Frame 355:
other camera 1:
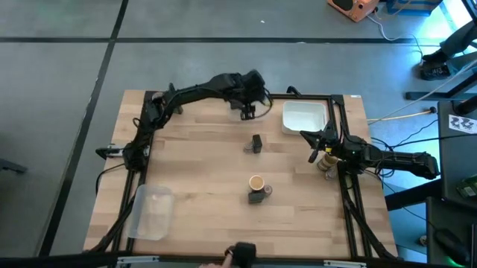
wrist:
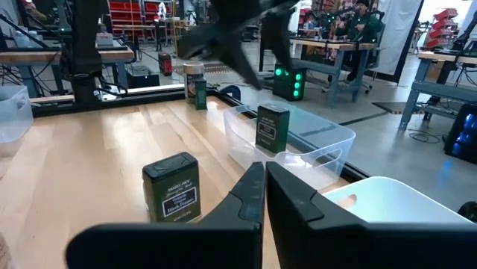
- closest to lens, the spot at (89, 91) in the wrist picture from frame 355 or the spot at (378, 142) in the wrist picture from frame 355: the spot at (89, 91) in the wrist picture from frame 355
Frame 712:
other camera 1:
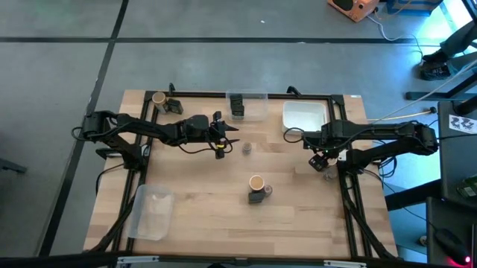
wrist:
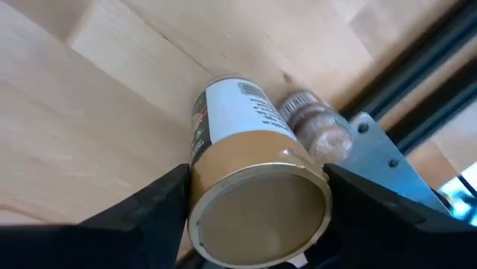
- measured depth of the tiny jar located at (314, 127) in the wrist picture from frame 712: 15.2 cm
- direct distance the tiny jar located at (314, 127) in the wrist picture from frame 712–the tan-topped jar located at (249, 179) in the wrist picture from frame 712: 8.1 cm
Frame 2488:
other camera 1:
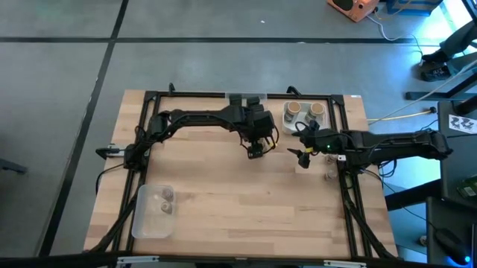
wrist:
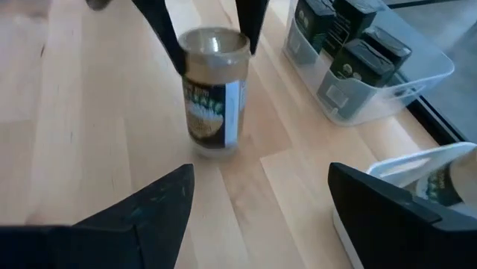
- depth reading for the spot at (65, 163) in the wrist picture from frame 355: 41.0 cm
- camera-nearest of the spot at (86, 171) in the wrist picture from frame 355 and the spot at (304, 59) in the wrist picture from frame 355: the spot at (86, 171) in the wrist picture from frame 355
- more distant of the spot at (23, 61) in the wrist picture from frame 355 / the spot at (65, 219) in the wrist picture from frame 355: the spot at (23, 61) in the wrist picture from frame 355
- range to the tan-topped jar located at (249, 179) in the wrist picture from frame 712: 8.7 cm
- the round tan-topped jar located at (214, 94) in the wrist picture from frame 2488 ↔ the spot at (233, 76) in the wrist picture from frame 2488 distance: 2.2 cm
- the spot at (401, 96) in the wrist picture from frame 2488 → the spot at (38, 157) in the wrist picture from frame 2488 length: 41.7 cm
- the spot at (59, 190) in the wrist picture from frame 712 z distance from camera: 20.8 cm
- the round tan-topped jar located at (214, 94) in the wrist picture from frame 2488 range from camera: 19.7 cm
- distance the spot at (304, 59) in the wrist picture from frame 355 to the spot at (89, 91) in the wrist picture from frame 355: 348.4 cm
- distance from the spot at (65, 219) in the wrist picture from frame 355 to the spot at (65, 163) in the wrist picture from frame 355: 14.8 cm
